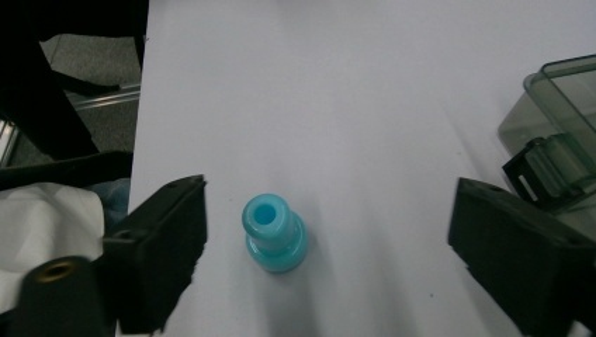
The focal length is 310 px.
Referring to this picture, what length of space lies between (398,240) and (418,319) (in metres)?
0.03

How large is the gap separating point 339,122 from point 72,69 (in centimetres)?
145.9

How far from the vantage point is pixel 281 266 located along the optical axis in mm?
124

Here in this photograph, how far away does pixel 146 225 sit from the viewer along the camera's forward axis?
6.4 centimetres

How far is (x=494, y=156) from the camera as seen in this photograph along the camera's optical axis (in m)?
0.15

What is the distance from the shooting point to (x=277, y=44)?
211 mm

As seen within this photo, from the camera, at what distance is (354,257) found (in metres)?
0.14

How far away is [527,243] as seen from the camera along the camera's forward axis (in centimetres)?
6.5

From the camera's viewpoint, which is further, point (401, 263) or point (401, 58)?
point (401, 58)

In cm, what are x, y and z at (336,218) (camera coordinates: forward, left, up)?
(14.4, -1.9, -2.3)

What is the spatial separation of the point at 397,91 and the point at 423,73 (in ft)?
0.08

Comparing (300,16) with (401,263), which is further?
(300,16)

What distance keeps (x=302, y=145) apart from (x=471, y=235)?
0.10 meters

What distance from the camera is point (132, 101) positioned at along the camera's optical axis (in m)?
1.10

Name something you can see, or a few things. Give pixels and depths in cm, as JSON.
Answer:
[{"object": "box", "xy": [561, 141], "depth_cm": 11.7}, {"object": "small blue spool", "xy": [274, 232], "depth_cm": 10.6}, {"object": "white table", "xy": [338, 84], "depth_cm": 18.7}]

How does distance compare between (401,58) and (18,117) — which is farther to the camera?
(18,117)

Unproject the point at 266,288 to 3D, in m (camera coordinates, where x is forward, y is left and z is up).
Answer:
(0.131, 0.013, -0.051)

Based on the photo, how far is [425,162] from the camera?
156 millimetres
